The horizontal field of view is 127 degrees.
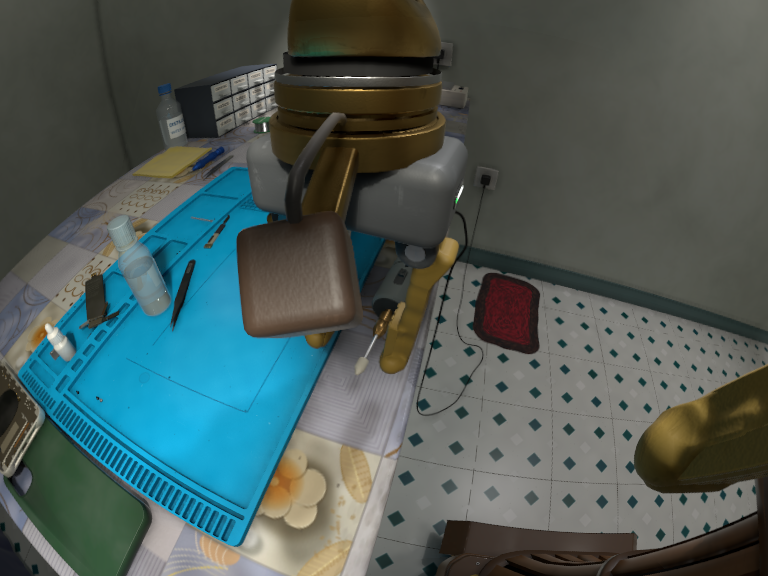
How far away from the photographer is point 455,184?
0.381 feet

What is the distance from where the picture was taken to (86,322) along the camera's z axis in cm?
26.6

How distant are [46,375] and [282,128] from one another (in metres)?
0.355

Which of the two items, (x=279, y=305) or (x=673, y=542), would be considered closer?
(x=279, y=305)

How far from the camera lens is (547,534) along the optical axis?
604mm

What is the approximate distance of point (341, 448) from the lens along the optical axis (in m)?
0.219

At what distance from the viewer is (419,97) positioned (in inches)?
3.92

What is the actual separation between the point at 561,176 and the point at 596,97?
1.090ft

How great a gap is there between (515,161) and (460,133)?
55.6cm

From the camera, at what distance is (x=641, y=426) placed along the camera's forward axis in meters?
0.916

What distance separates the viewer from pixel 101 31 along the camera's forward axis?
1.071m

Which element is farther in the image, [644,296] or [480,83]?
[644,296]

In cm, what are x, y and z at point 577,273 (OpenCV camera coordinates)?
(85.3, -6.4, 136.2)

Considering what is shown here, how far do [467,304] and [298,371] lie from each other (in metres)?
1.139

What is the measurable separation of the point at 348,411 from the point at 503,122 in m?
1.151

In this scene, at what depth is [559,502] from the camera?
76.5cm

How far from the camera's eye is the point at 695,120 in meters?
0.770

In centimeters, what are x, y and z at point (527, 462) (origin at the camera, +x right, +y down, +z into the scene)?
(42.1, 51.2, 86.5)

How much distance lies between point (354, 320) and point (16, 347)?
0.465m

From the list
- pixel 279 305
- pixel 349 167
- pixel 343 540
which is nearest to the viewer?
pixel 279 305

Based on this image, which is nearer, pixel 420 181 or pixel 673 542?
pixel 420 181

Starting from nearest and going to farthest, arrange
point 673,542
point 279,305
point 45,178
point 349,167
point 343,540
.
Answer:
point 279,305 → point 349,167 → point 343,540 → point 673,542 → point 45,178

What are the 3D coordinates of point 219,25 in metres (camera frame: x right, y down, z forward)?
(-0.683, -1.090, 1.029)
